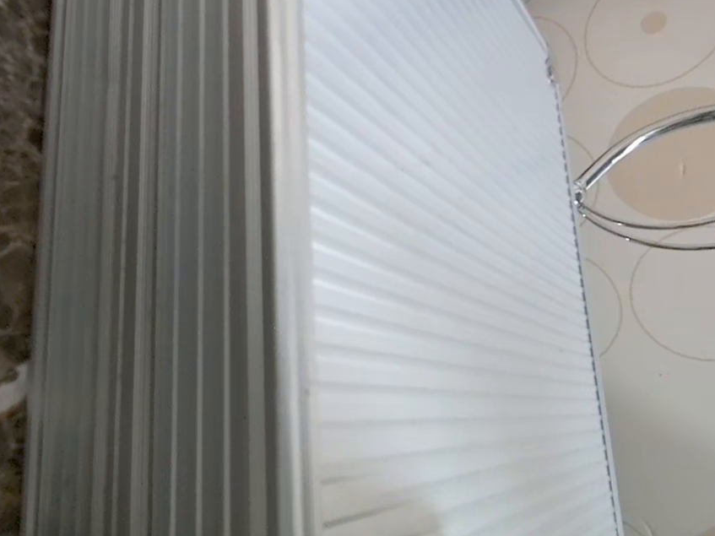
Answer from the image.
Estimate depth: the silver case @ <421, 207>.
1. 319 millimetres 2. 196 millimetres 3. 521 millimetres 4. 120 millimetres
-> 4
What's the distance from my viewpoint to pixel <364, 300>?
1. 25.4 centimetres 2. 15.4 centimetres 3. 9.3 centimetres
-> 3
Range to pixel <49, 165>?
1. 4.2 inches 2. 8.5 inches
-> 1
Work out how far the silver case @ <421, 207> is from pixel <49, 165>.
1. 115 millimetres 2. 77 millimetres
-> 2
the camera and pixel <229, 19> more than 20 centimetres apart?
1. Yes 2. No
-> 2
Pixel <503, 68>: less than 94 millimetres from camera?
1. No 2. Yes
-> 1
